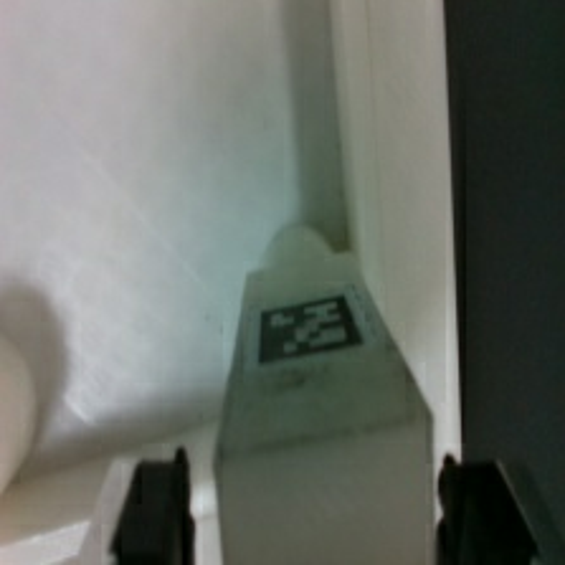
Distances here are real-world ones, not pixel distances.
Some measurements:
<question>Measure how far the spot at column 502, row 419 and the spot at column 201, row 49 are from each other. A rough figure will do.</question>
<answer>137 millimetres</answer>
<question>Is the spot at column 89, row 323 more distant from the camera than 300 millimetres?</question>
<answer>No</answer>
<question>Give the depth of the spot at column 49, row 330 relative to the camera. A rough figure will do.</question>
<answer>147 millimetres</answer>
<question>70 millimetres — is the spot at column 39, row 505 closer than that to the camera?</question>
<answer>No</answer>
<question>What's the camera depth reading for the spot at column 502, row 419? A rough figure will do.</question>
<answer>156 millimetres</answer>
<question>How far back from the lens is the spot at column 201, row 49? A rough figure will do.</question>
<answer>134 millimetres</answer>
